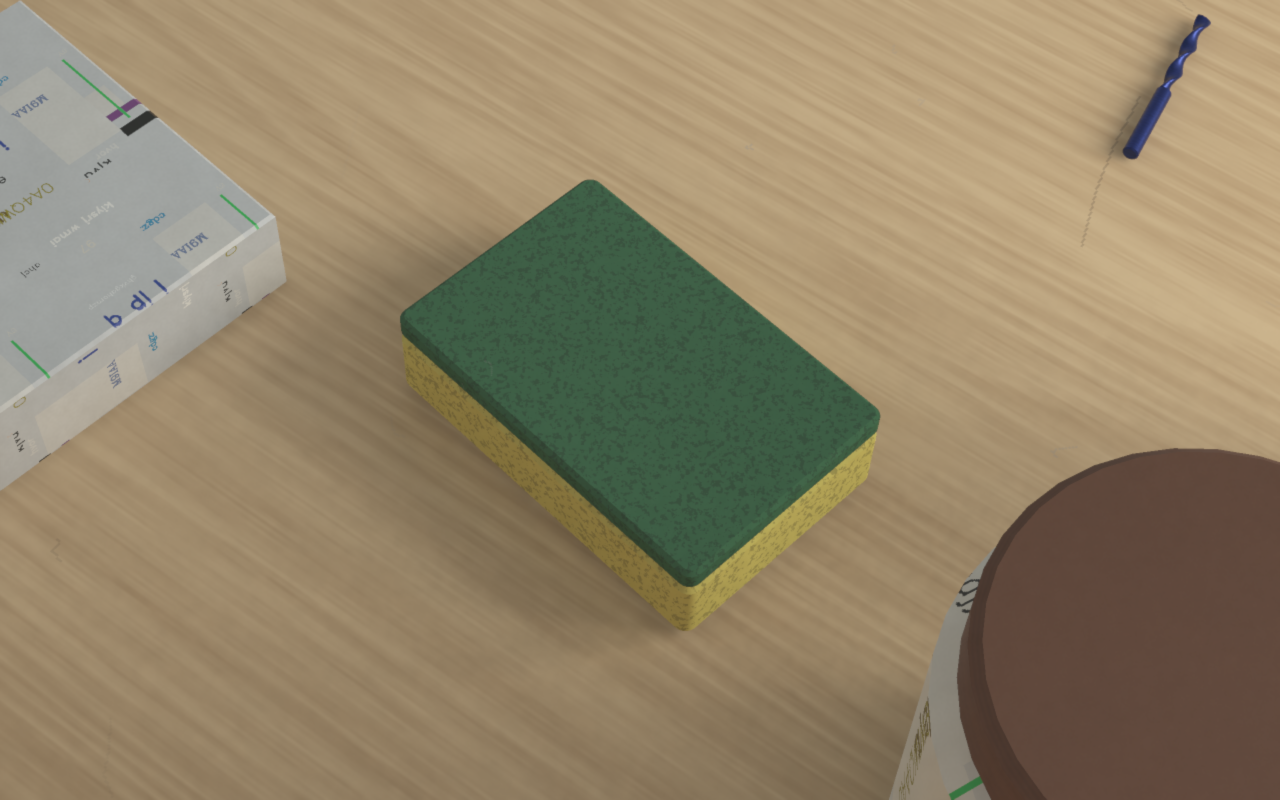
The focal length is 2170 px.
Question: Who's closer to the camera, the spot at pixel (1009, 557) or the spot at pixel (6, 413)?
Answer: the spot at pixel (1009, 557)

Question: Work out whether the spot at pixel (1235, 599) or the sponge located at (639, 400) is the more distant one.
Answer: the sponge located at (639, 400)

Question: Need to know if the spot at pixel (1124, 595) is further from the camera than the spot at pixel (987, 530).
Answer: no

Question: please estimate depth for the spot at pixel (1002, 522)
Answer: about 470 millimetres

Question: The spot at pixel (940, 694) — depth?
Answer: about 348 millimetres

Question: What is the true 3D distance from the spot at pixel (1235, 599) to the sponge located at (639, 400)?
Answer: about 151 millimetres

